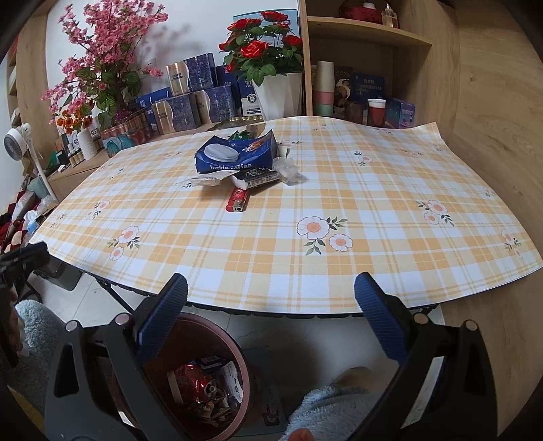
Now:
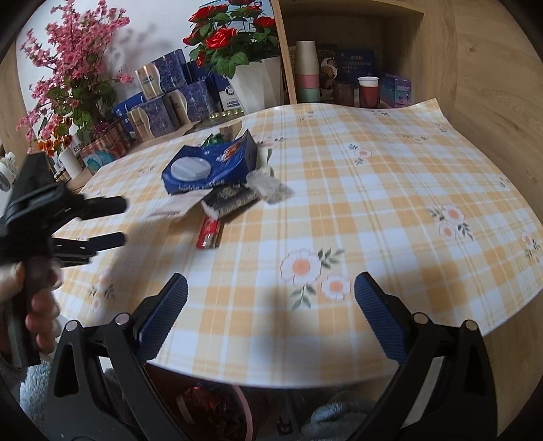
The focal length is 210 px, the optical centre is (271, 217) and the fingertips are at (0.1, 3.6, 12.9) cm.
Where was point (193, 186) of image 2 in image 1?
[223, 166]
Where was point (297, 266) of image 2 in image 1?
[310, 226]
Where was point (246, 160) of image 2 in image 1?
[271, 151]
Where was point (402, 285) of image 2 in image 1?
[393, 247]
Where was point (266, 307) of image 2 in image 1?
[284, 252]
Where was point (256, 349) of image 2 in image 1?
[275, 283]
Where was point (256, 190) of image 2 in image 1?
[279, 172]
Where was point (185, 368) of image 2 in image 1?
[208, 299]
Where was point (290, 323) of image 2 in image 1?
[304, 264]
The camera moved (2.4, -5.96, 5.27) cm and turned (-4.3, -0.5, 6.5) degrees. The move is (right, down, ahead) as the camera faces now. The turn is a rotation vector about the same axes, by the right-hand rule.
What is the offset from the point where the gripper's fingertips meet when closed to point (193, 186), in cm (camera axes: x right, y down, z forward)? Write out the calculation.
Same point in image 1: (223, 166)
Lens distortion: small
With the camera's turn undone = (223, 166) rotated by (4.3, 0.5, -6.5) degrees = (218, 155)
Shift in y = 155 - 186 = -31 px
Pixels from centre = 155 - 217 = -62 px
Depth = (focal length * move down - pixels from centre * move ahead) / shift = (210 * (-5.96) - (-62) * 5.27) / (-31) = (-1251.6 - (-326.74)) / (-31) = -924.86 / (-31) = 29.8 cm
Right of the camera ~ -11.8 cm
Down from the camera ~ -4.7 cm
From the fingertips = (right, down, depth) - fingertips = (-11.8, -4.7, 29.8) - (0.1, 3.6, 12.9) = (-11.9, -8.3, 16.9) cm
Would the fingertips close on that exact spot? no
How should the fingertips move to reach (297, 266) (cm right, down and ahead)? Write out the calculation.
Same point in image 1: (310, 226)
Lens distortion: small
With the camera's turn undone = (310, 226) rotated by (4.3, 0.5, -6.5) degrees = (312, 206)
Shift in y = 206 - 266 = -60 px
Pixels from centre = 206 - 217 = -11 px
Depth = (focal length * move down - pixels from centre * move ahead) / shift = (210 * (-5.96) - (-11) * 5.27) / (-60) = (-1251.6 - (-57.97)) / (-60) = -1193.63 / (-60) = 19.9 cm
Right of the camera = (x - centre x) * depth / focal length = (297 - 271) * 19.9 / 210 = 2.5 cm
Down from the camera = (y - centre y) * depth / focal length = (266 - 217) * 19.9 / 210 = 4.6 cm
From the fingertips = (right, down, depth) - fingertips = (2.5, 4.6, 19.9) - (0.1, 3.6, 12.9) = (2.4, 1.0, 7.0) cm
Would the fingertips close on that exact spot? no
